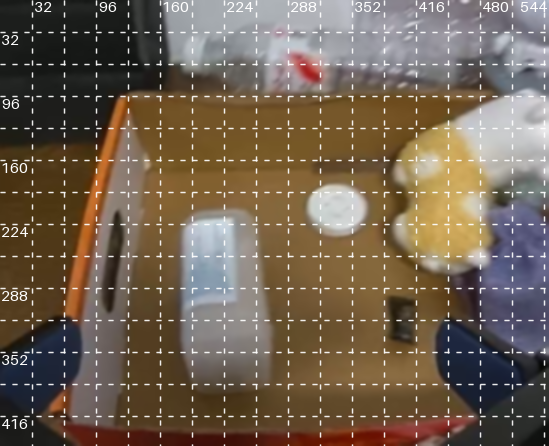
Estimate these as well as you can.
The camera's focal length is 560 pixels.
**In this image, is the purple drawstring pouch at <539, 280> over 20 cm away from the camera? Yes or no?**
yes

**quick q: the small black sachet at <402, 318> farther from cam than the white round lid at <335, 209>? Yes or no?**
no

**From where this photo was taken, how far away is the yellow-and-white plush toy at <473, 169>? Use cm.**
33.4

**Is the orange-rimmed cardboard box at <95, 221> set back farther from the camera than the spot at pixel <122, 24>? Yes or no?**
no

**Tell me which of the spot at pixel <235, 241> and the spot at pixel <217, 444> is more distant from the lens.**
spot at pixel <235, 241>

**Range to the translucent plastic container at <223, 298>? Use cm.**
27.0

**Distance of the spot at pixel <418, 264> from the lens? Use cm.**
36.2

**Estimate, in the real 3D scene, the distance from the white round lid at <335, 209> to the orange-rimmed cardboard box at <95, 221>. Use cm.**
16.6

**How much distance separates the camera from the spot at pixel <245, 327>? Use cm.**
26.5

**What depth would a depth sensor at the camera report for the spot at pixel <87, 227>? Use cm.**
28.8

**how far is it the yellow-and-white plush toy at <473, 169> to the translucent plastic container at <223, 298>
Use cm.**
17.7

